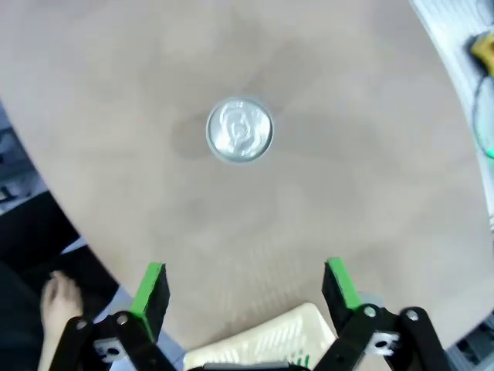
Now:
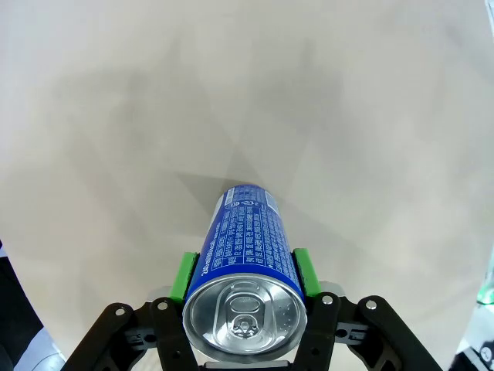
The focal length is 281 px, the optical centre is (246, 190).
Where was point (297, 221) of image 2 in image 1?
[276, 114]
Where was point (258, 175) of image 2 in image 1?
[238, 95]
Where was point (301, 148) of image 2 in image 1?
[256, 67]
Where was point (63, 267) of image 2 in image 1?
[135, 223]
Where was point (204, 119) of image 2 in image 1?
[192, 77]
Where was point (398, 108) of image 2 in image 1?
[307, 18]
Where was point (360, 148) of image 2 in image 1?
[294, 52]
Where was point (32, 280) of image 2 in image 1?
[113, 252]
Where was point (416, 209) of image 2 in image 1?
[360, 76]
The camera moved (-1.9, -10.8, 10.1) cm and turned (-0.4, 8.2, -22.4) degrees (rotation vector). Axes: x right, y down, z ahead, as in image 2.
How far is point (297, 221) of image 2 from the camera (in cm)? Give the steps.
Same point in image 1: (276, 114)
Lens distortion: small
Corrected for the turn = (276, 114) rotated by (0.4, -8.2, 22.4) degrees = (263, 122)
Disparity in y = 122 − 221 = -99 px
Pixels from centre = 122 − 190 = -68 px
Depth = (focal length × move down − pixels from centre × move ahead) / disparity = (281 × (-10.8) − (-68) × 10.1) / (-99) = (-3034.8 − (-686.8)) / (-99) = -2348 / (-99) = 23.7 cm
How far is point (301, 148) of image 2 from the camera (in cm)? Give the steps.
Same point in image 1: (256, 67)
Lens distortion: too large to triangulate
Depth by eye ≈ 21.4 cm
